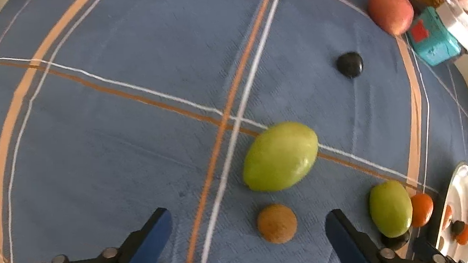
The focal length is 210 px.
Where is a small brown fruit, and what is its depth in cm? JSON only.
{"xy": [276, 223], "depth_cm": 12.2}
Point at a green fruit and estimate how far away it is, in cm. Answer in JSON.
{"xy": [280, 156], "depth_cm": 11.6}
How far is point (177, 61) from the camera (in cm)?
14.5
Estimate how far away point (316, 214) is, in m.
0.146
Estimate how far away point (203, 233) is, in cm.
12.8
